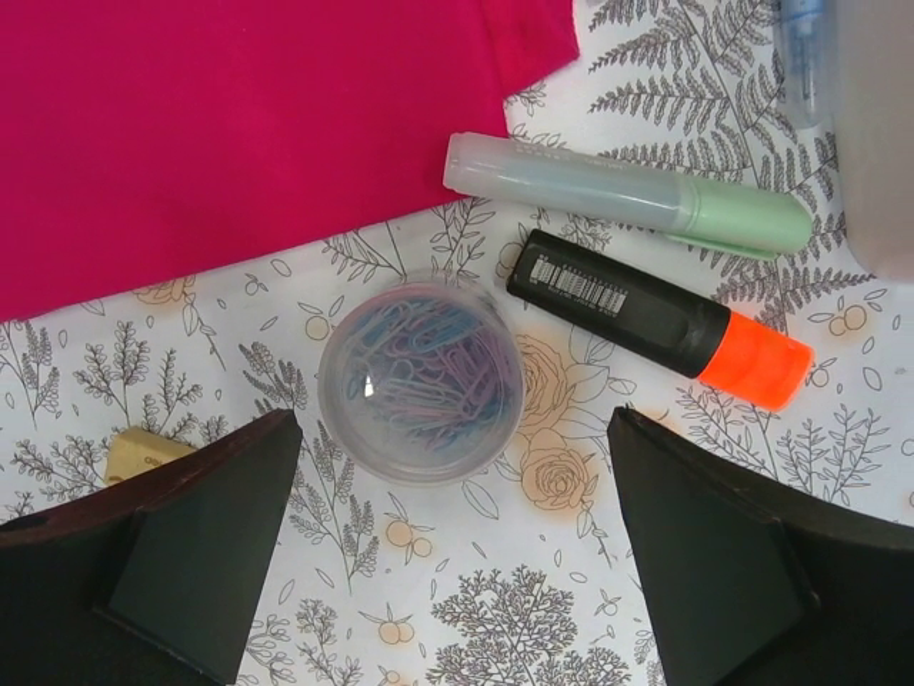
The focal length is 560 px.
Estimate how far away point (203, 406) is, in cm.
22.0
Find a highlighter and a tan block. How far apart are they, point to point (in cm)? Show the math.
Highlighter: pixel (674, 327), depth ≈ 18.8 cm
Tan block: pixel (137, 450), depth ≈ 21.3 cm
Difference in the image plane ≈ 20.1 cm
Depth difference = 21.3 - 18.8 = 2.5 cm
Total distance = √(difference in the image plane² + depth difference²) = √(20.1² + 2.5²) = 20.3 cm
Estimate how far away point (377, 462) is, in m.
0.16
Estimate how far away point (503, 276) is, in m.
0.20
